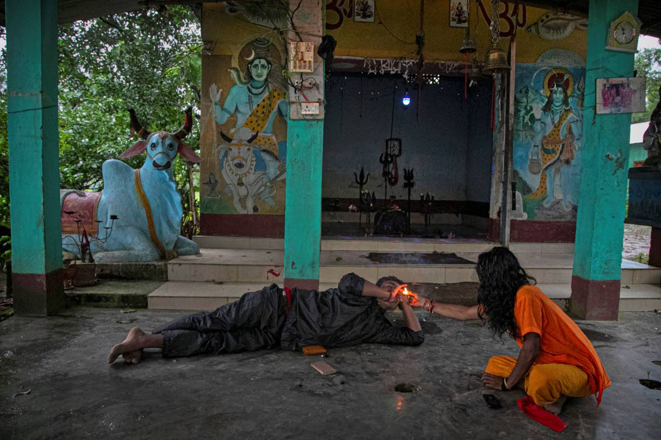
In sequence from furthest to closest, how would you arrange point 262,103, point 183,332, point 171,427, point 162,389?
point 262,103
point 183,332
point 162,389
point 171,427

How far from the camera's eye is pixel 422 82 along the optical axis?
943 centimetres

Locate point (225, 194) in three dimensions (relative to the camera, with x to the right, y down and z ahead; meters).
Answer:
(-1.87, -0.45, 8.26)

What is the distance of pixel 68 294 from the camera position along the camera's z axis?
5.71m

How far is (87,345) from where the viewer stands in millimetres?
4382

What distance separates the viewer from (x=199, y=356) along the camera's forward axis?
13.5 feet

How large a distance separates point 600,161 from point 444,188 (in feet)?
22.5

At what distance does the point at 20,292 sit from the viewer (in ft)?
17.4

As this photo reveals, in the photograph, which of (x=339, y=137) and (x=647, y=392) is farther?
(x=339, y=137)

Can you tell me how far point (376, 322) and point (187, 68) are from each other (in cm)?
745

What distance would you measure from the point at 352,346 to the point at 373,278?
82.8 inches

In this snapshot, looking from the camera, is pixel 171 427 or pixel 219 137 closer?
pixel 171 427

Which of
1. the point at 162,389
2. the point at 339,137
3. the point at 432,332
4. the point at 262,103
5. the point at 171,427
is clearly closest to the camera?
the point at 171,427

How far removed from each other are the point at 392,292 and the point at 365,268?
218 cm

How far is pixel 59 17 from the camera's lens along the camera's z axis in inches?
260

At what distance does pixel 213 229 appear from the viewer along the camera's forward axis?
328 inches

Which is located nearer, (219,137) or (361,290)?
(361,290)

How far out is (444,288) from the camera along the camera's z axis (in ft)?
20.7

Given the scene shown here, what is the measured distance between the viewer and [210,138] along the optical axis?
8.20 metres

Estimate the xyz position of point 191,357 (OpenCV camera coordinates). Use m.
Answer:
(-1.23, 1.22, 4.07)

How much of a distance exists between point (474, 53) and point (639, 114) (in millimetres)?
24692

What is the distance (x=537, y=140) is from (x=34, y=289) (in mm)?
8053

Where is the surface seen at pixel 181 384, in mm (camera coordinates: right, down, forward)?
(-1135, 1257, 3516)
